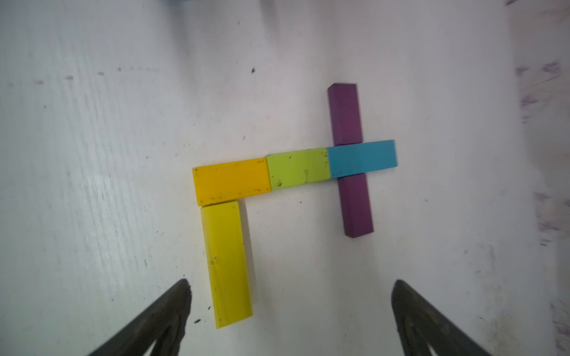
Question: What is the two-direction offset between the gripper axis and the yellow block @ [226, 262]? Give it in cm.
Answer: left: 5.0; down: 4.5

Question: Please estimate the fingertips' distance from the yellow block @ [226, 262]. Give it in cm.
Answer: 8.7

